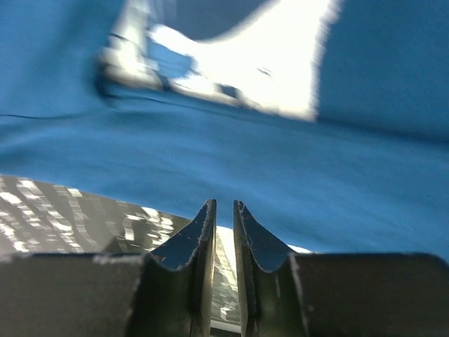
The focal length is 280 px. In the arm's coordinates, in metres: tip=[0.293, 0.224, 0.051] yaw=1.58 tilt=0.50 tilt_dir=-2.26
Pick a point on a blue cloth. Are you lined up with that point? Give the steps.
Blue cloth: at (345, 186)
Where the gripper would land: (247, 171)
Error right in the image ≈ 0.060 m
Error up in the image ≈ 0.001 m
Image right, in the arm's axes = (cos(yaw), sin(yaw)) = (cos(1.58), sin(1.58)) = (-0.009, 1.000)
Image up, in the arm's axes = (-sin(yaw), cos(yaw)) = (-1.000, -0.009)
Move = error right × image right + error up × image up = 0.060 × (-0.009, 1.000) + 0.001 × (-1.000, -0.009) = (-0.002, 0.060) m
Goal = tip + move = (0.293, 0.224) + (-0.002, 0.060) = (0.291, 0.284) m
Length of the move = √((-0.002)² + 0.060²) = 0.060 m
Lined up (within 0.02 m)? 0.060 ≥ 0.02, so no
